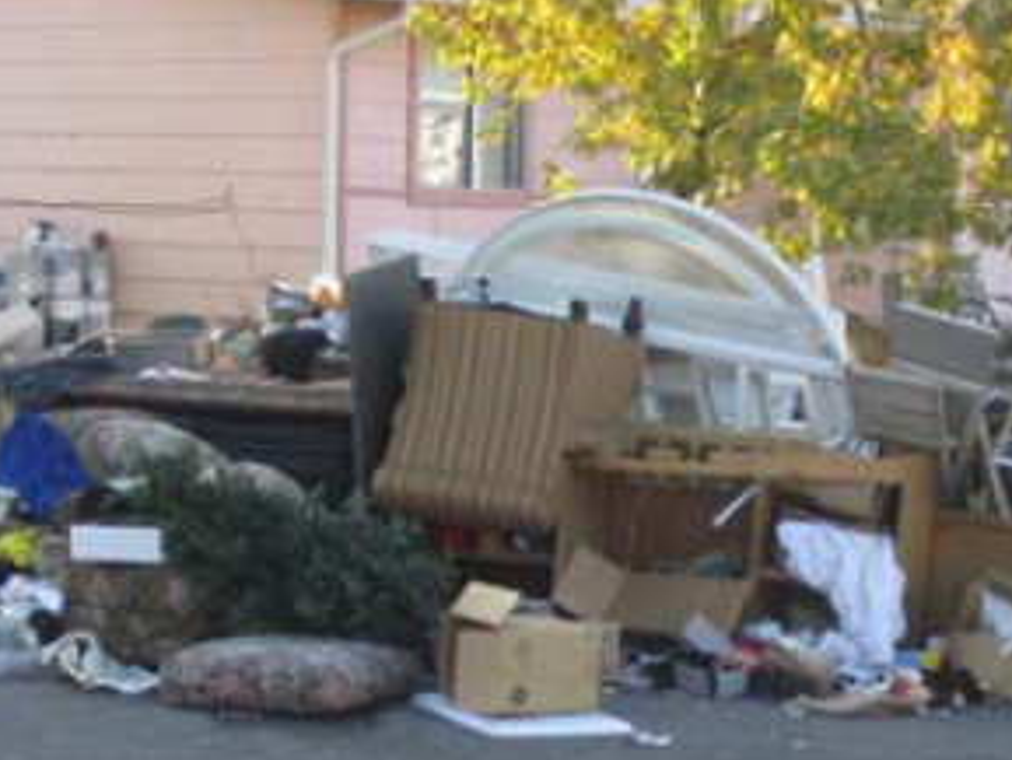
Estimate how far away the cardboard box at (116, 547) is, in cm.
842.2
